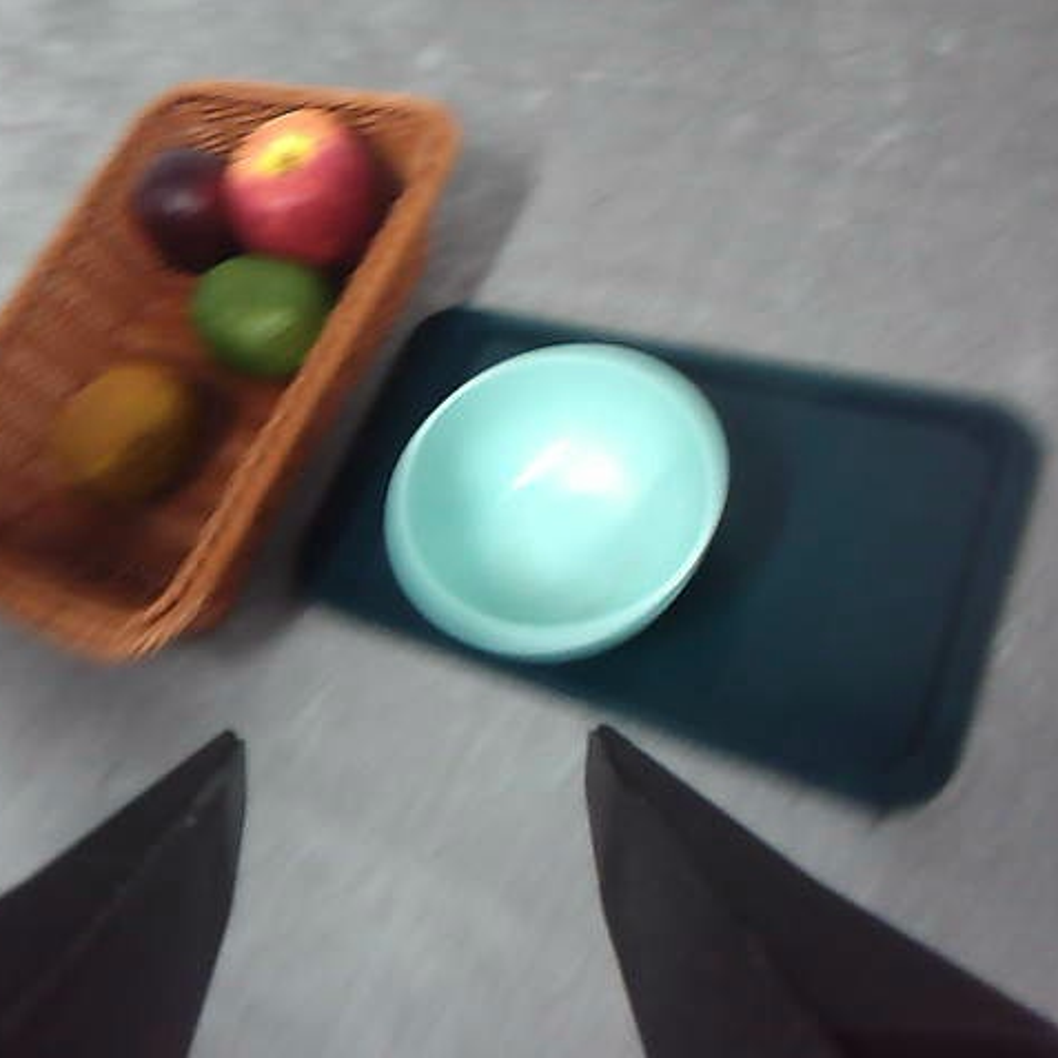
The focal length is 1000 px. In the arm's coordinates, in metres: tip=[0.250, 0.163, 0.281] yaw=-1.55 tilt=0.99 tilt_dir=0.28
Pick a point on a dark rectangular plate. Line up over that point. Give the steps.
Dark rectangular plate: pixel (819, 653)
Going straight down, the gripper lands at: (689, 1017)
Offset right in the picture ≈ 0.064 m
Offset up in the picture ≈ 0.117 m
Picture right, in the arm's axes = (cos(yaw), sin(yaw)) = (cos(-1.55), sin(-1.55)) = (0.021, -1.000)
Picture up, in the arm's axes = (-sin(yaw), cos(yaw)) = (1.000, 0.021)
Move = offset right × picture right + offset up × picture up = 0.064 × (0.021, -1.000) + 0.117 × (1.000, 0.021) = (0.118, -0.062) m
Goal = tip + move = (0.250, 0.163) + (0.118, -0.062) = (0.368, 0.101) m
Distance to move = √(0.118² + (-0.062)²) = 0.133 m
Lined up before moving (within 0.02 m)? 0.133 ≥ 0.02, so no
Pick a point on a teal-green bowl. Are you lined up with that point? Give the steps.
Teal-green bowl: pixel (557, 493)
Going straight down, the gripper lands at: (689, 1017)
Offset right in the picture ≈ -0.022 m
Offset up in the picture ≈ 0.196 m
Picture right, in the arm's axes = (cos(yaw), sin(yaw)) = (cos(-1.55), sin(-1.55)) = (0.021, -1.000)
Picture up, in the arm's axes = (-sin(yaw), cos(yaw)) = (1.000, 0.021)
Move = offset right × picture right + offset up × picture up = -0.022 × (0.021, -1.000) + 0.196 × (1.000, 0.021) = (0.196, 0.026) m
Goal = tip + move = (0.250, 0.163) + (0.196, 0.026) = (0.446, 0.189) m
Distance to move = √(0.196² + 0.026²) = 0.198 m
Lined up (within 0.02 m)? 0.198 ≥ 0.02, so no
